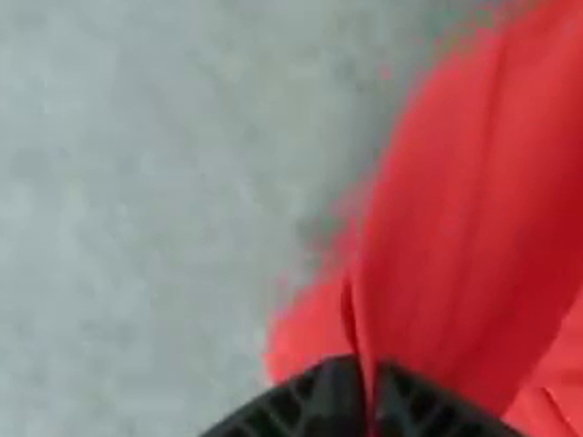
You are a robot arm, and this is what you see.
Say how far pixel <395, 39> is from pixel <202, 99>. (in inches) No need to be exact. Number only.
3
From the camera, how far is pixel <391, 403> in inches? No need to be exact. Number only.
5
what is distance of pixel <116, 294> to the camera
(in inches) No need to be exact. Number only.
14
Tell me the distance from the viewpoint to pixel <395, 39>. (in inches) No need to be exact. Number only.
12
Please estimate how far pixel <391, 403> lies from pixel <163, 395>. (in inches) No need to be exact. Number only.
9
